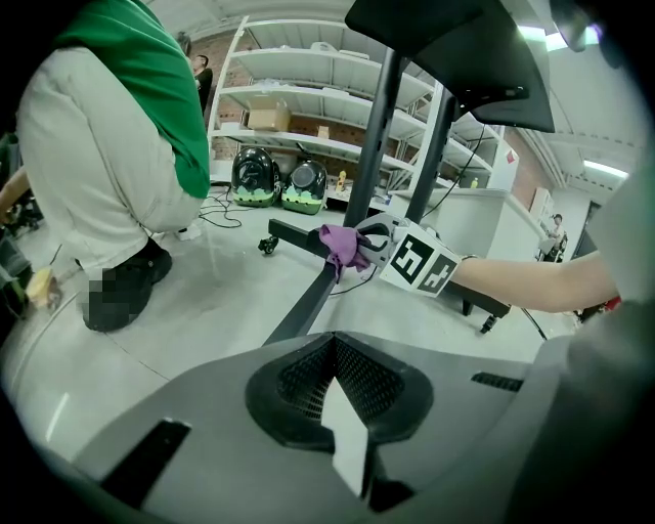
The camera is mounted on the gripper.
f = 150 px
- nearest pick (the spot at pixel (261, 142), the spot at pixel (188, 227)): spot at pixel (188, 227)
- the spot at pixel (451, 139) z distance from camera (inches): 40.0
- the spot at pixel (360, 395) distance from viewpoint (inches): 2.9
